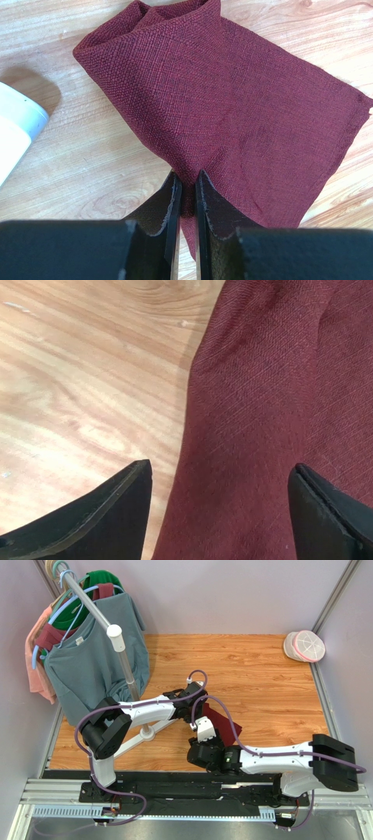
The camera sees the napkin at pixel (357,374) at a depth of 0.212 m.
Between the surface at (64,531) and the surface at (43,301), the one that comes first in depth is the surface at (64,531).
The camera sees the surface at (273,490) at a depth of 0.206 m.
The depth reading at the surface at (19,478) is 0.205 m.
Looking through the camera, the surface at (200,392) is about 0.207 m away.
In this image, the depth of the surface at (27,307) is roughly 0.209 m.
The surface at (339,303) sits 0.214 m from the camera.
